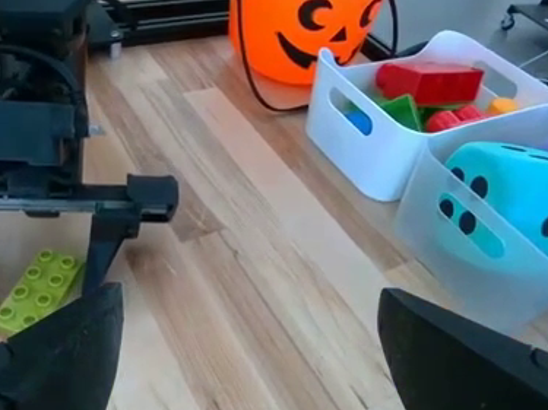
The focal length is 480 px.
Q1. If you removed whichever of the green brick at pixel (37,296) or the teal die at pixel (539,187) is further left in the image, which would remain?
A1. the teal die

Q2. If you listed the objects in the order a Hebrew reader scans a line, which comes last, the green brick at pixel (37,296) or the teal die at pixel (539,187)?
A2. the green brick

